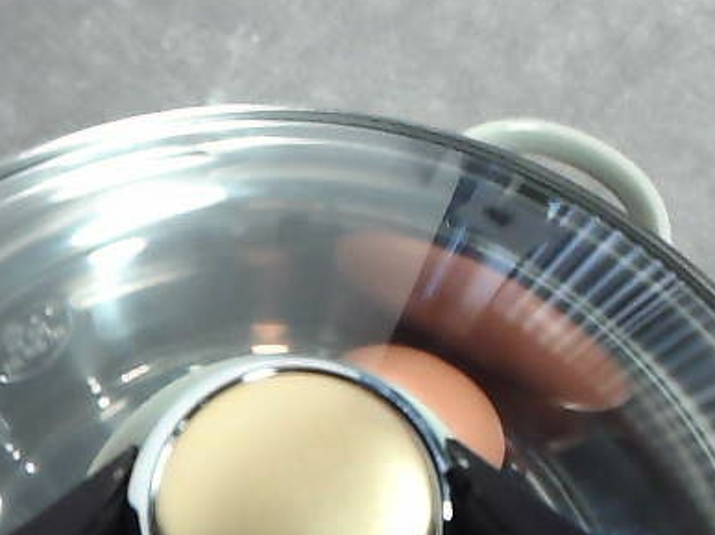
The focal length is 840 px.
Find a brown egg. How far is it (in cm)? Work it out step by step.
Pixel: (412, 369)
Edge pixels: (375, 345), (503, 437)
Size in the image = √((503 - 375)² + (437 - 345)²) = 158 px
True size ≈ 4.4 cm
Depth = focal length × true size / size in the image = 840 × 4.4 / 158 = 23.4 cm
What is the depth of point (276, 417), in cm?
10.8
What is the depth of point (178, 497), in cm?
10.3
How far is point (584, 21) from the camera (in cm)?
43.4
